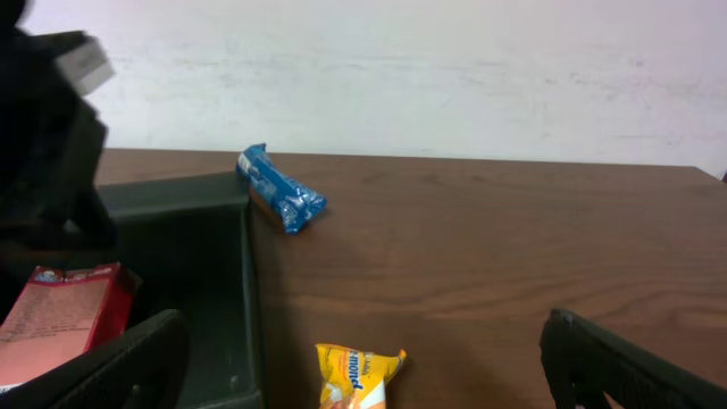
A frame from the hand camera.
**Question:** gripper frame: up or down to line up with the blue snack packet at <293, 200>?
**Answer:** Down

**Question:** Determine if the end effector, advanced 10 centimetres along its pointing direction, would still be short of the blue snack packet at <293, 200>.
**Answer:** Yep

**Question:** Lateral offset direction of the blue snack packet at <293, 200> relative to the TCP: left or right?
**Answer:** Left

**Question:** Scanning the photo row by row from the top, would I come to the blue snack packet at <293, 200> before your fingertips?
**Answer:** Yep

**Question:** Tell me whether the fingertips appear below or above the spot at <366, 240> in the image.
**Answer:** Below

